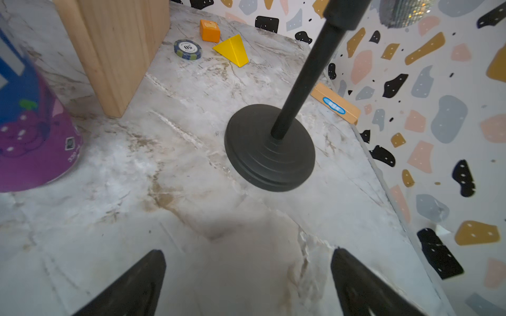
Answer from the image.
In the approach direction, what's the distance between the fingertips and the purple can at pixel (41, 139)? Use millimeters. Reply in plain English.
Looking down the gripper's axis, the fingertips are behind the purple can at pixel (41, 139) by 39 millimeters.

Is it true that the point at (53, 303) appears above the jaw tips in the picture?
No.

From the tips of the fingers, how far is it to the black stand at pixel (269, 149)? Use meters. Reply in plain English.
From the fingertips, the distance to the black stand at pixel (269, 149) comes to 0.114 meters.

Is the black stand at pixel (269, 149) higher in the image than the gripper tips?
Yes.

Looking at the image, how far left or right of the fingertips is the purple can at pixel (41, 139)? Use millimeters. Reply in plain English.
Taken left-right from the claw, the purple can at pixel (41, 139) is located 130 millimeters to the left.

